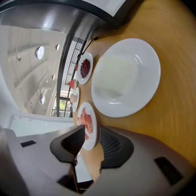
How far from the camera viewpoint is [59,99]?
3.490ft

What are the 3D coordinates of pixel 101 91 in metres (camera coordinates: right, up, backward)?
(0.008, 0.014, -0.119)

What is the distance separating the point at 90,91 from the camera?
18.5 cm

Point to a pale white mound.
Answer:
(115, 75)

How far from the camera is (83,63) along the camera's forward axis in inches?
9.38

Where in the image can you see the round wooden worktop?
[182,115]

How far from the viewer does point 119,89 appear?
8.5 centimetres

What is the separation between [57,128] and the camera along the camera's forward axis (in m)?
1.156

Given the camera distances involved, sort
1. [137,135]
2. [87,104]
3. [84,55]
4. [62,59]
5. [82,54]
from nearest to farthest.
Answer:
[137,135], [87,104], [84,55], [82,54], [62,59]

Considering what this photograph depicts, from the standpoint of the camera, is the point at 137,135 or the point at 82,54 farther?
the point at 82,54

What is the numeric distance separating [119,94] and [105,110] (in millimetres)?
38

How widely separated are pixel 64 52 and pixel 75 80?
0.511m

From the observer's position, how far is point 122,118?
0.082m

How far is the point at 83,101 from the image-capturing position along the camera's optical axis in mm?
227

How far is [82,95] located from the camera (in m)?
0.249

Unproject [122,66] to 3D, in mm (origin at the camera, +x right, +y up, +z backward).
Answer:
(39, 50, -85)

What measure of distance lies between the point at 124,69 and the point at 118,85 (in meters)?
0.026

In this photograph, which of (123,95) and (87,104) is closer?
(123,95)

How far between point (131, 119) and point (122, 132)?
2.1cm
